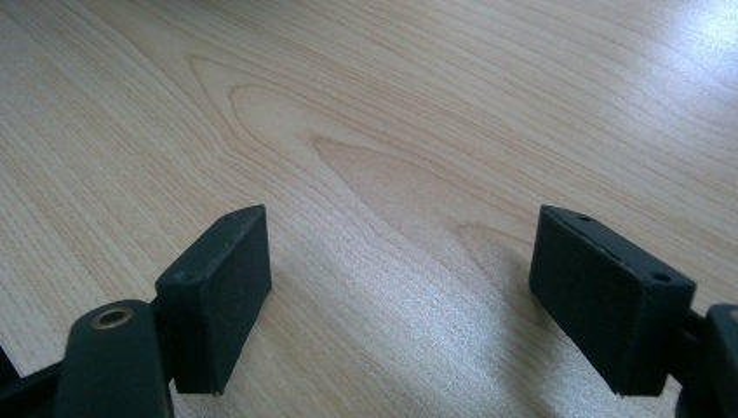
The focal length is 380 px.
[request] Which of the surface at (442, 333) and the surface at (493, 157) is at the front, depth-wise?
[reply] surface at (442, 333)
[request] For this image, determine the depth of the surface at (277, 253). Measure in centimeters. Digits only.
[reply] 10.8
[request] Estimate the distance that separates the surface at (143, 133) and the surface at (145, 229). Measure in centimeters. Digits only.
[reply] 4.0
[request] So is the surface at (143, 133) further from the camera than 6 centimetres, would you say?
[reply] yes
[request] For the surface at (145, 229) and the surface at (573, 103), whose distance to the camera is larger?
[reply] surface at (573, 103)
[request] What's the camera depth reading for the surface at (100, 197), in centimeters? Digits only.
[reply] 11.8
